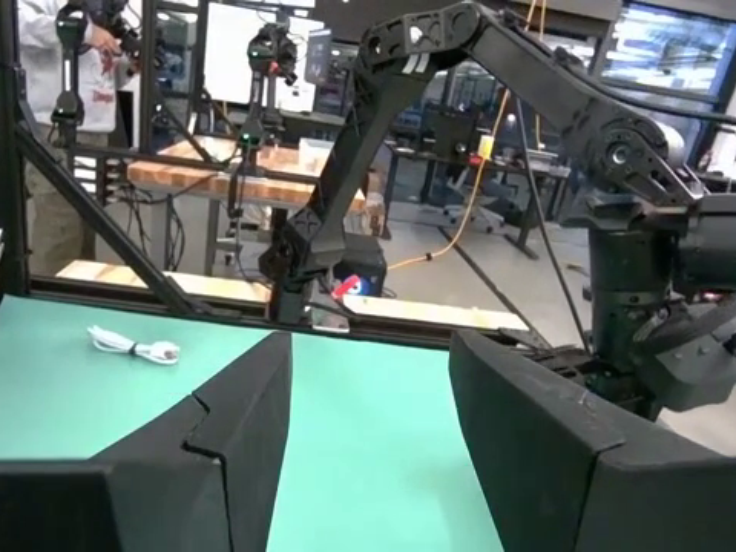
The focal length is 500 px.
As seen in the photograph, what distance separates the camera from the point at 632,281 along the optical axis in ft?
1.275

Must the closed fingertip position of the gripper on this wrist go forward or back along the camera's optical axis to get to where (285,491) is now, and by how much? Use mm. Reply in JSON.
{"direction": "forward", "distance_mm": 309}

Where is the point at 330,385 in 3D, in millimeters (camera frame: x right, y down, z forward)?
(-45, 128, 579)

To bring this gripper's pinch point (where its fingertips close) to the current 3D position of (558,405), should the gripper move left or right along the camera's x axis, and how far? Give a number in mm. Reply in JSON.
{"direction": "right", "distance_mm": 23}

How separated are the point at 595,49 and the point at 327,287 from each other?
16.377ft

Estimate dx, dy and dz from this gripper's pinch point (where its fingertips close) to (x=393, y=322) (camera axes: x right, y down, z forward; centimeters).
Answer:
(3.2, 5.1, 62.5)

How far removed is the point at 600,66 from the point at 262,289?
16.642ft

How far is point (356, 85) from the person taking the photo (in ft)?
1.767

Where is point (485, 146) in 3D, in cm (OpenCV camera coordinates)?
(95.7, -106.7, 412.7)

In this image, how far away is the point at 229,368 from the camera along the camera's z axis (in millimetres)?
83

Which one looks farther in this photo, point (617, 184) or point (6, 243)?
point (6, 243)

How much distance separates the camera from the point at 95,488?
3.3 cm

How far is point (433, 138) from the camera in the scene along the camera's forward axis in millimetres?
4258

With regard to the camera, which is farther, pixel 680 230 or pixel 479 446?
pixel 680 230

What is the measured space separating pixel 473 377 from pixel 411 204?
5.013m

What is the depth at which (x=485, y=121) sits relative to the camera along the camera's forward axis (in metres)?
4.196

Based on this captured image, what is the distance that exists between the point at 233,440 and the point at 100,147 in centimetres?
185.2

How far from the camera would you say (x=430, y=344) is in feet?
2.308

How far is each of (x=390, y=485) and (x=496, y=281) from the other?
11.089ft

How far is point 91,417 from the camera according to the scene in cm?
45.5

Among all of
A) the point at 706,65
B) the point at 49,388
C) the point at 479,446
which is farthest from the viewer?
the point at 706,65

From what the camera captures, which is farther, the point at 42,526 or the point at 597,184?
the point at 597,184

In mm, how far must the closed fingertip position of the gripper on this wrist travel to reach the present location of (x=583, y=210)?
346

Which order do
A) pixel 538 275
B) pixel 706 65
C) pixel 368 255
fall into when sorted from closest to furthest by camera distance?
pixel 368 255 < pixel 538 275 < pixel 706 65

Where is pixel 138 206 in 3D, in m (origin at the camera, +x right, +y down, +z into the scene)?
(-0.800, -0.243, 1.675)

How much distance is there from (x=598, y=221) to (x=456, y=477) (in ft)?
0.872

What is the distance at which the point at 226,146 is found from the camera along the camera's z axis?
1.959m
